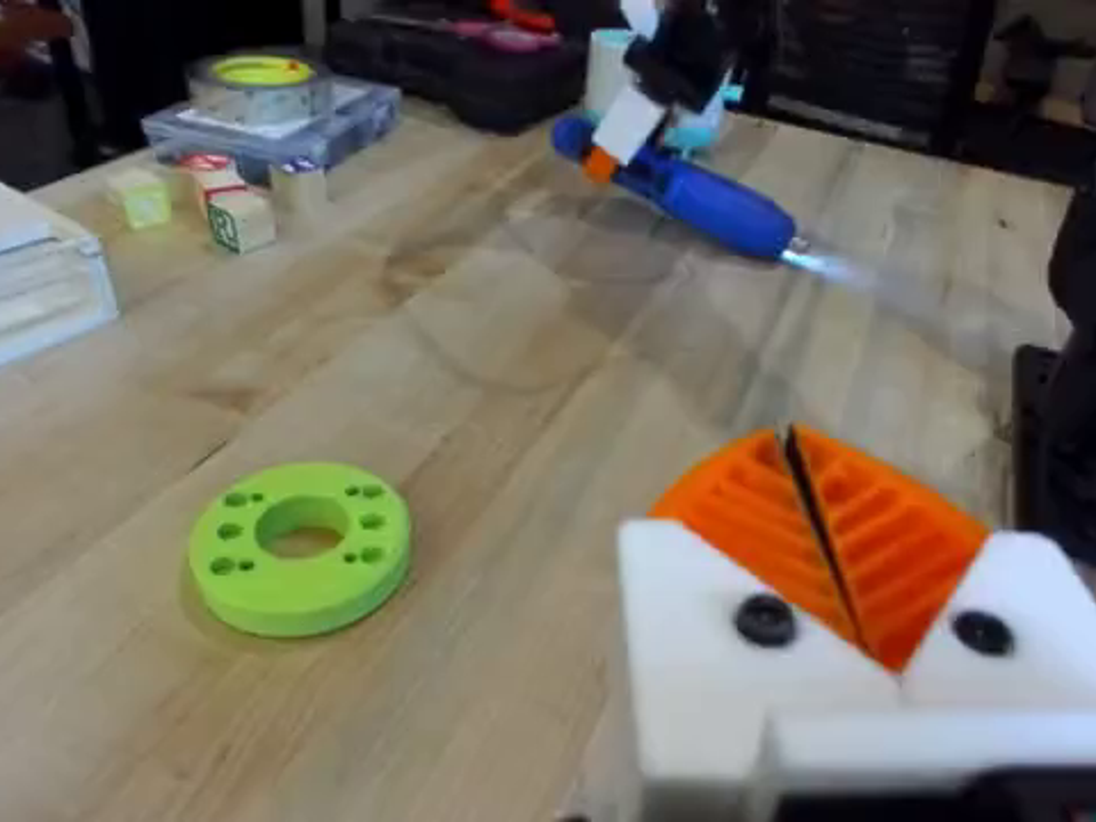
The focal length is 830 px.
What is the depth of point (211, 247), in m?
0.58
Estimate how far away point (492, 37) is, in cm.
81.9
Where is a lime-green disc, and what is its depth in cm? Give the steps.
Location: (275, 594)
Edge pixels: (190, 550), (407, 550)
Span in pixels = 407 - 190 = 217 px
True span ≈ 8.7 cm
Depth = focal length × true span / span in pixels = 830 × 8.7 / 217 = 33.3 cm
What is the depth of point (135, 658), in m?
0.32
